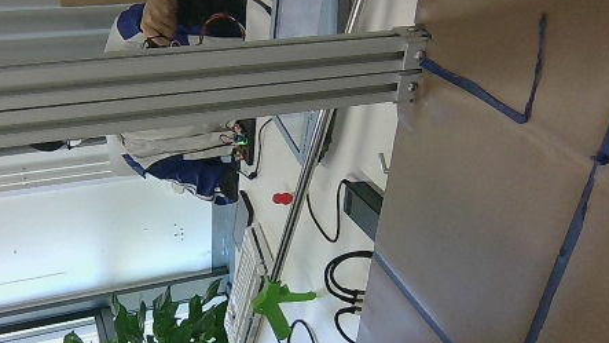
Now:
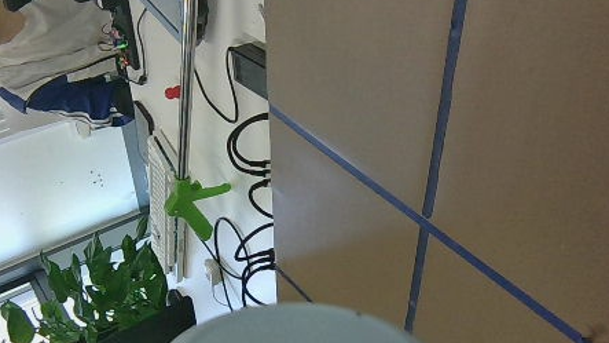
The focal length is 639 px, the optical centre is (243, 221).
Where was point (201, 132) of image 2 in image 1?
[299, 242]
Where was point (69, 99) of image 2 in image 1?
[182, 173]
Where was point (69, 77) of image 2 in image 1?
[185, 156]
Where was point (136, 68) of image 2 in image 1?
[250, 164]
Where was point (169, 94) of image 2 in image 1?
[277, 198]
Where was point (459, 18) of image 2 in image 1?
[568, 250]
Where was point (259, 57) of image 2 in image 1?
[373, 200]
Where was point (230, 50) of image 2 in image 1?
[344, 182]
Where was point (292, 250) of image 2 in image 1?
out of view
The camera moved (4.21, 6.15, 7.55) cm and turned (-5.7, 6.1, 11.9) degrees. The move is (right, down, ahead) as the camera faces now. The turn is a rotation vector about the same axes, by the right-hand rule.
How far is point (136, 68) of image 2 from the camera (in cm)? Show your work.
Match in image 1: (250, 164)
Lens distortion: small
Corrected for the turn = (250, 164) rotated by (5.7, -6.1, -11.9) degrees = (163, 106)
Shift in y = 106 - 68 = 38 px
Pixels from centre = 106 - 221 = -115 px
Depth = (focal length * move down - pixels from centre * move ahead) / shift = (639 * 6.15 - (-115) * 7.55) / 38 = (3929.85 - (-868.25)) / 38 = 4798.1 / 38 = 126.3 cm
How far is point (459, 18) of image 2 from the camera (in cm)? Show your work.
Match in image 1: (568, 250)
Lens distortion: small
Corrected for the turn = (568, 250) rotated by (5.7, -6.1, -11.9) degrees = (481, 129)
Shift in y = 129 - 18 = 111 px
Pixels from centre = 129 - 221 = -92 px
Depth = (focal length * move down - pixels from centre * move ahead) / shift = (639 * 6.15 - (-92) * 7.55) / 111 = (3929.85 - (-694.6)) / 111 = 4624.45 / 111 = 41.7 cm
